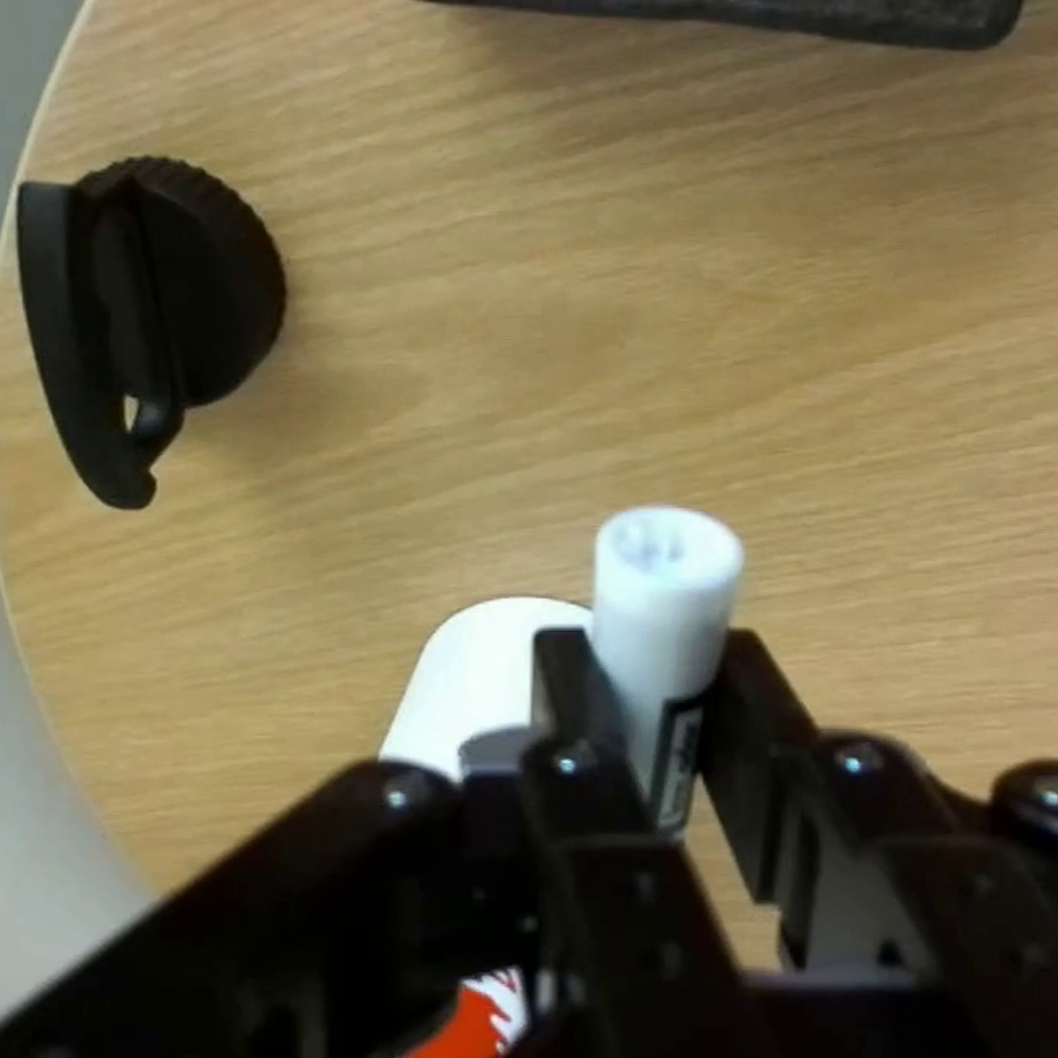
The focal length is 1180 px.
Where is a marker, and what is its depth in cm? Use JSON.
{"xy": [666, 557], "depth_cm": 14.7}
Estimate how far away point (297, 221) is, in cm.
32.5
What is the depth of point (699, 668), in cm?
15.1
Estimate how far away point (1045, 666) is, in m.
0.345
